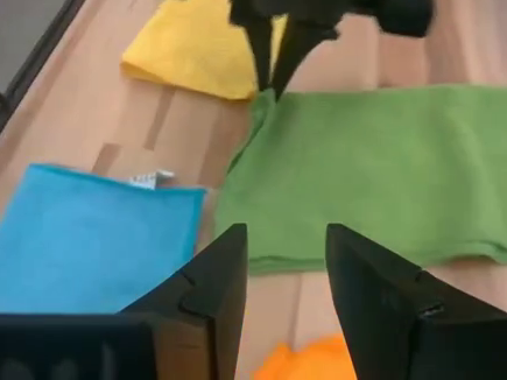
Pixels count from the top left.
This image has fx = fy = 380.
To centre the green cloth seen at (463,170) in view, should the wrist camera pan left or right?
=> right
If I poke the green cloth seen at (463,170) on its left side, will it slide toward the centre of the photo?
=> no
